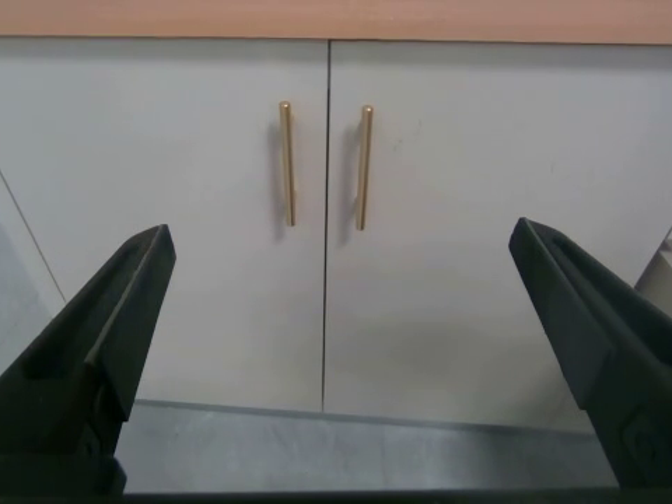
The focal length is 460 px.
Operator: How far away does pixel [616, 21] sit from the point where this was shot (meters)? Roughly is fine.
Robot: Approx. 0.40m
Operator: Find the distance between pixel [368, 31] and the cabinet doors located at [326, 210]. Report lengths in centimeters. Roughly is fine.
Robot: Approx. 21cm
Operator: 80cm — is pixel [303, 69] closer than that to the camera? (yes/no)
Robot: Yes
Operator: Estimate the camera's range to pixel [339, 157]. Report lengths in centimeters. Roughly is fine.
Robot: Approx. 49cm
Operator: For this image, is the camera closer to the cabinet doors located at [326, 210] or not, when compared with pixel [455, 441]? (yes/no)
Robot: Yes
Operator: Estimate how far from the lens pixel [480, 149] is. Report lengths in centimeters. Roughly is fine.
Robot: Approx. 48cm
